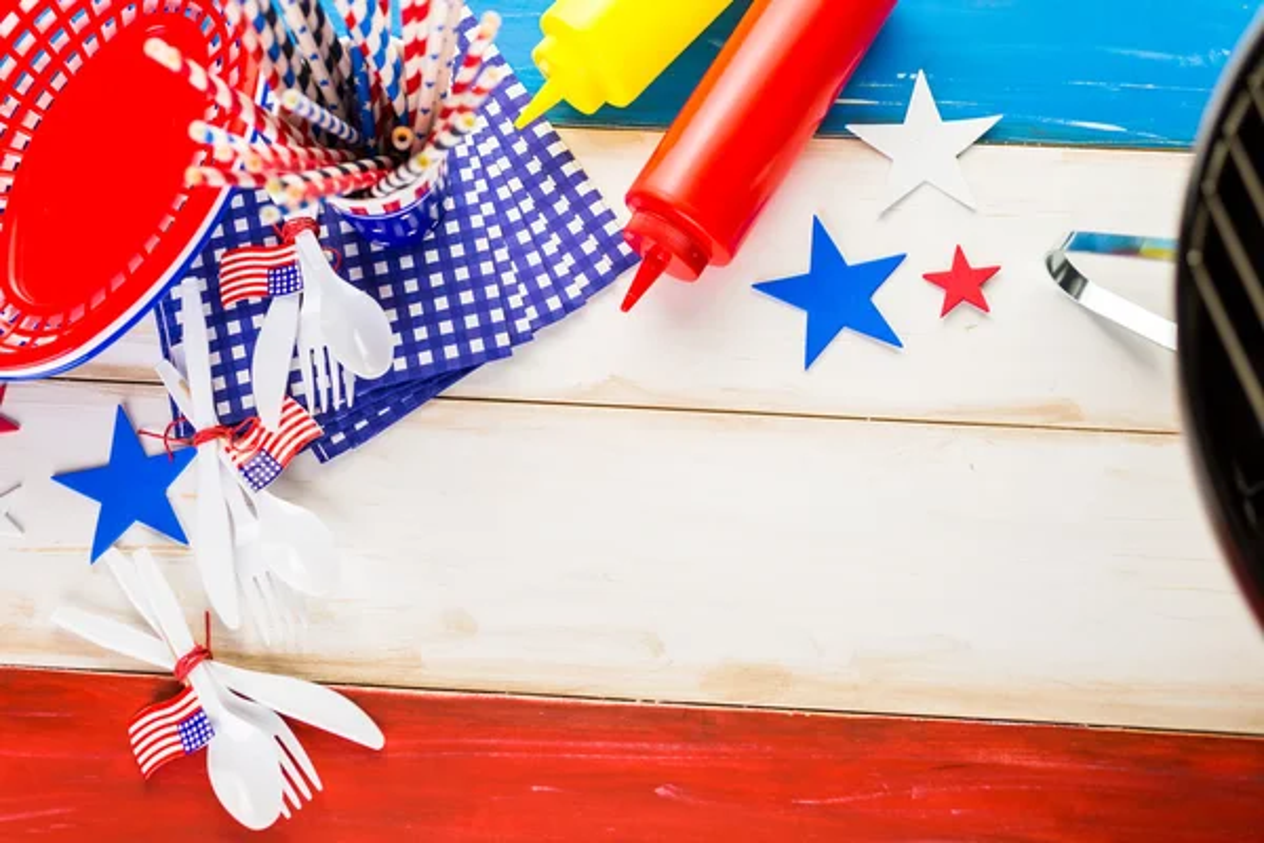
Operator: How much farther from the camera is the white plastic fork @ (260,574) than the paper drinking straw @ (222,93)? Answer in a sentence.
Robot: The white plastic fork @ (260,574) sits 14.5cm further back.
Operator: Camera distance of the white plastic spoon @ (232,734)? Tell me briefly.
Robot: Somewhere near 85.8cm.
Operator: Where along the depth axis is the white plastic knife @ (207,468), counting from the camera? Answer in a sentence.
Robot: I'd say 86.7cm.
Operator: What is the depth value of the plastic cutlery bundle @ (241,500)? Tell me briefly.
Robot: Somewhere near 86.8cm.
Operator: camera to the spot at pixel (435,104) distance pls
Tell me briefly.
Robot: Somewhere near 78.5cm.
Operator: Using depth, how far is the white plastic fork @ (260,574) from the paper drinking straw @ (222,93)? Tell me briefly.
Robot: Around 26.7cm, point to point.
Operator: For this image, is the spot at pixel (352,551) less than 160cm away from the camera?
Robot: Yes
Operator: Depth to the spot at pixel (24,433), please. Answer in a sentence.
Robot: The camera is 89.2cm from the spot at pixel (24,433).
